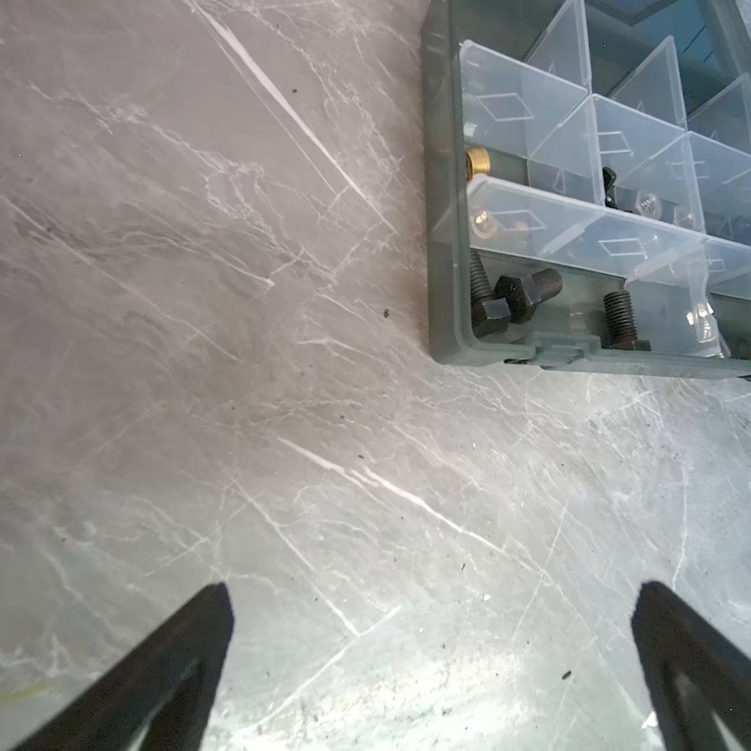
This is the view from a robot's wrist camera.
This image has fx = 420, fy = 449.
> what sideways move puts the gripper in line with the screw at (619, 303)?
4.5 in right
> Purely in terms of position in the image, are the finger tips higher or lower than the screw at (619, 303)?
lower
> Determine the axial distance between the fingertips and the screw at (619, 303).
7.1 in
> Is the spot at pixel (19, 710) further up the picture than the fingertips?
no
